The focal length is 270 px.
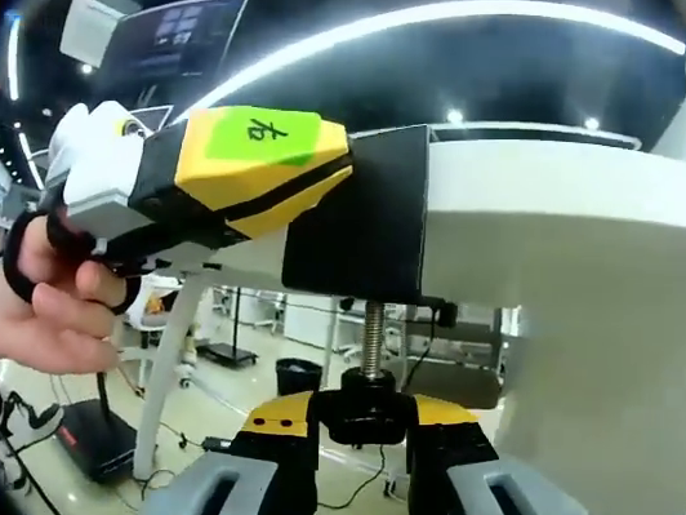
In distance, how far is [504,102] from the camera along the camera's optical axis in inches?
87.64

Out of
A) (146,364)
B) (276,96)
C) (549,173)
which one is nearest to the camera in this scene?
(549,173)

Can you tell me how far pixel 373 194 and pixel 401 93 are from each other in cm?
313.2

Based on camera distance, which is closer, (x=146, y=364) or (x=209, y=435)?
(x=209, y=435)

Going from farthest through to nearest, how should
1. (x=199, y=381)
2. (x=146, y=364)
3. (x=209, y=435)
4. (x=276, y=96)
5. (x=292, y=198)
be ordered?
(x=276, y=96)
(x=199, y=381)
(x=146, y=364)
(x=209, y=435)
(x=292, y=198)

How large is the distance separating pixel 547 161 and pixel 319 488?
40.77 inches

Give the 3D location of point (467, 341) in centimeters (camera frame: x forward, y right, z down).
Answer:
(110.9, 56.3, 38.4)

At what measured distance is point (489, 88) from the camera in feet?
6.99

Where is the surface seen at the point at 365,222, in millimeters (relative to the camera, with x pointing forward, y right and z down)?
(79, 7, -10)

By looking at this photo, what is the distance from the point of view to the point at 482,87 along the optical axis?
2.15 m

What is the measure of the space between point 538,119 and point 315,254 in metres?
3.48

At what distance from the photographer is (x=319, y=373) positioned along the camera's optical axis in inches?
51.21

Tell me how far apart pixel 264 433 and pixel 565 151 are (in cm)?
12.5

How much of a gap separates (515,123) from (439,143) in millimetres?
3233

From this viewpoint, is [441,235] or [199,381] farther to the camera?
[199,381]

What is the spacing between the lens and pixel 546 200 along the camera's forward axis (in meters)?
0.06

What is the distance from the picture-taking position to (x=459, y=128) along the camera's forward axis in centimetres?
261.4

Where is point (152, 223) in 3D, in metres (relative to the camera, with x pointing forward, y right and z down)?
(0.075, -0.064, -0.011)

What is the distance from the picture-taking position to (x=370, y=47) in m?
2.02

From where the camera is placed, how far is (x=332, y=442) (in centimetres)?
101.8

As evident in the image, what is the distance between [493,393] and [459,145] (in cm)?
97.3

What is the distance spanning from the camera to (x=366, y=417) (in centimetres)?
8.7

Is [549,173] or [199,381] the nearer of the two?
[549,173]
